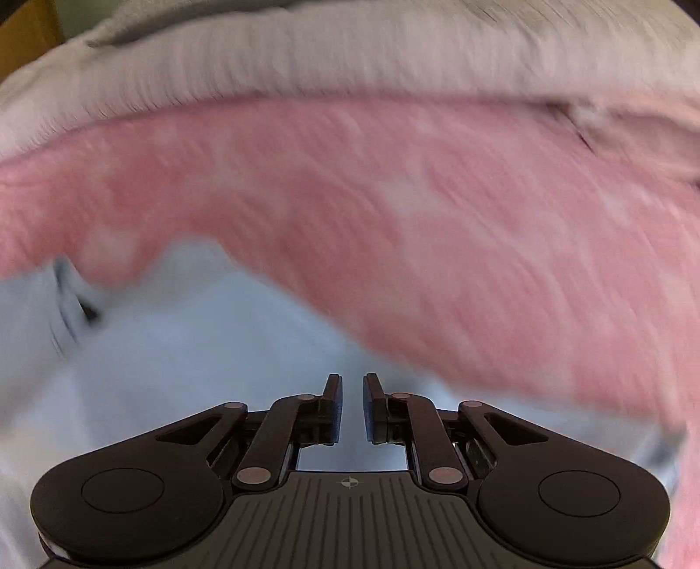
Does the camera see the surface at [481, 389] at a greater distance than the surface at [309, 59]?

No.

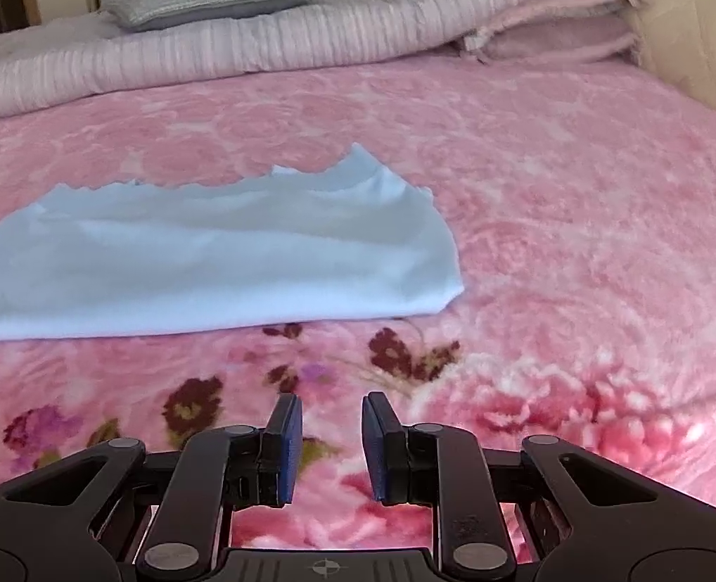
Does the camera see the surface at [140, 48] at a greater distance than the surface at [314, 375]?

Yes.

